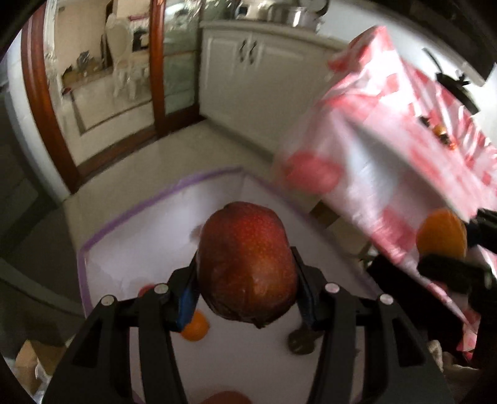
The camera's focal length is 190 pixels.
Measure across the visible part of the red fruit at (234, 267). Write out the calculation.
Actual size ≈ 4.4 cm
Edges: (197, 275), (293, 255)
Size in the image = √((293 - 197)² + (275 - 255)²) = 98 px
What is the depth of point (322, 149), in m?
0.147
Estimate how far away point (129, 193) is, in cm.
86.4
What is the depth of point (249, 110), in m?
0.963
